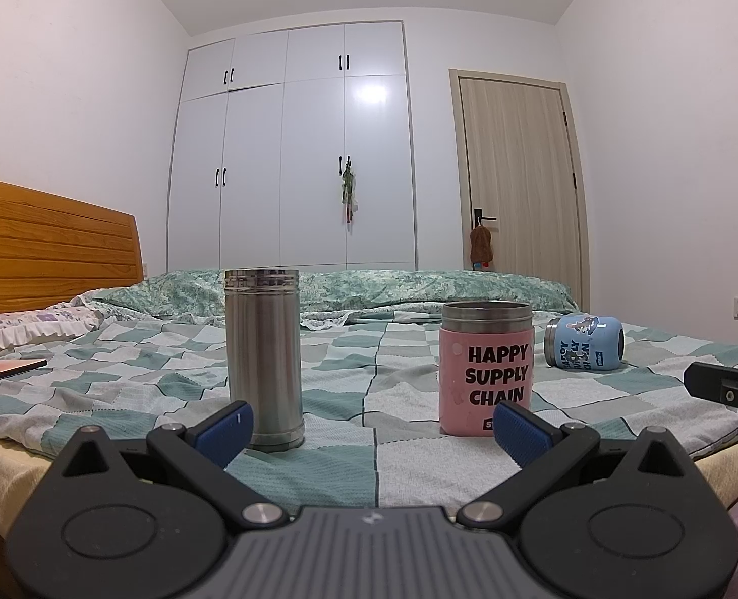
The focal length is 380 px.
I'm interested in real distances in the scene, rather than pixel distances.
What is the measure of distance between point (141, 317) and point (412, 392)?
3.411 feet

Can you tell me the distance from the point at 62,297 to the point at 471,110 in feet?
8.48

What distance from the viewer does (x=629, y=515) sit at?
0.158 feet

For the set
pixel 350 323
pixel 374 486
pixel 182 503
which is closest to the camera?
pixel 182 503

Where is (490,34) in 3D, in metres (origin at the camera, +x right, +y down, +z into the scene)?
(0.903, -2.012, 2.222)

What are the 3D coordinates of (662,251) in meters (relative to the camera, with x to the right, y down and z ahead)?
(1.520, -0.263, 1.509)

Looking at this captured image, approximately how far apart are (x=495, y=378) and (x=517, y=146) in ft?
7.99

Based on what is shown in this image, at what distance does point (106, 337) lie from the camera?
2.653 feet

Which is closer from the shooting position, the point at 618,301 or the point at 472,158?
the point at 618,301

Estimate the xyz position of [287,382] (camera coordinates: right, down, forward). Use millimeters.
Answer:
(-63, 64, 280)

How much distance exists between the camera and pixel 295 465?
0.24m

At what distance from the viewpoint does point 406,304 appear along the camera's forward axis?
109.5 centimetres

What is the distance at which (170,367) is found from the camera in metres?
0.57

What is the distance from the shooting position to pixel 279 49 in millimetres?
2267

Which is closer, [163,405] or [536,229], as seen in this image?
[163,405]

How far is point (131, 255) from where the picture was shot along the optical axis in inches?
72.04

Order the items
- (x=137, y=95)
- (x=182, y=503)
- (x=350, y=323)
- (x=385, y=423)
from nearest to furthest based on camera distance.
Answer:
(x=182, y=503), (x=385, y=423), (x=350, y=323), (x=137, y=95)

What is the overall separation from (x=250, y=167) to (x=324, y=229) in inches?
26.34

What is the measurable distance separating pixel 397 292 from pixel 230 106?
2.08 meters

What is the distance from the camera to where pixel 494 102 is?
7.350 feet

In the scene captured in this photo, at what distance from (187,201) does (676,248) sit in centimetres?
294.7

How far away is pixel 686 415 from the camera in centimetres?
21.3

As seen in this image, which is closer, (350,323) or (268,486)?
(268,486)
